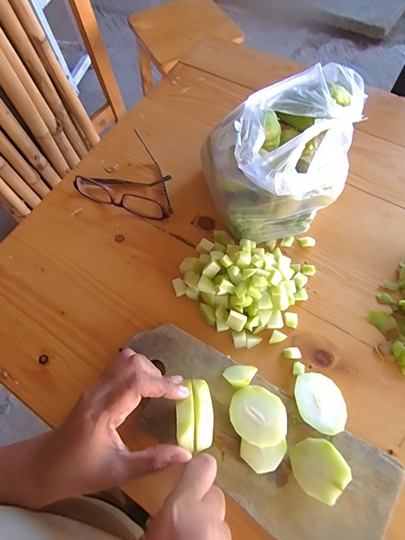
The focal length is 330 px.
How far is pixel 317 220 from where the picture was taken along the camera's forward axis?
0.399 metres

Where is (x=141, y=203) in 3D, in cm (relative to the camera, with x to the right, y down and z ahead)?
(-7.6, -8.3, 41.0)

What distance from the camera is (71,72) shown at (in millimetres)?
1597

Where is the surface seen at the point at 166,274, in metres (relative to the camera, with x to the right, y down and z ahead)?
(-0.041, 0.006, 0.373)

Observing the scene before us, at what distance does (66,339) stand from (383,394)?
32.7 centimetres

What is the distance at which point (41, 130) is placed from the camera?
901 millimetres

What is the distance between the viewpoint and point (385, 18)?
1647 mm

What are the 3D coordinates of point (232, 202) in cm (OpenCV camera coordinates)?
(3.2, -7.1, 34.8)

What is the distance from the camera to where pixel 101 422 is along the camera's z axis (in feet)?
0.789

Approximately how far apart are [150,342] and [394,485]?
24.3cm

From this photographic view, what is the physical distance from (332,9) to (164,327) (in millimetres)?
1983

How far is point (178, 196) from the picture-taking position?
41.9cm

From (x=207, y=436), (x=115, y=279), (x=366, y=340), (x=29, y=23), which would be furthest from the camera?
(x=29, y=23)

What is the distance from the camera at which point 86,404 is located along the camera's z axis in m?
0.251

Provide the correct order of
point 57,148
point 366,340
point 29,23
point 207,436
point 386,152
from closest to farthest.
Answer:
1. point 207,436
2. point 366,340
3. point 386,152
4. point 29,23
5. point 57,148

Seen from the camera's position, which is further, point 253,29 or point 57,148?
point 253,29

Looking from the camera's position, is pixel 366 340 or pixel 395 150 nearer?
pixel 366 340

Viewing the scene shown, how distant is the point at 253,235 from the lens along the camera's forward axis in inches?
14.03

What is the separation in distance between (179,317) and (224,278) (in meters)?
0.070

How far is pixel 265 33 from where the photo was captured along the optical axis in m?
1.717

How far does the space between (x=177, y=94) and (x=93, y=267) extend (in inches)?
11.73

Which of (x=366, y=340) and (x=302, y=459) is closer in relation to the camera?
(x=302, y=459)

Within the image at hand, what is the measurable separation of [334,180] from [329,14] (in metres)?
1.834
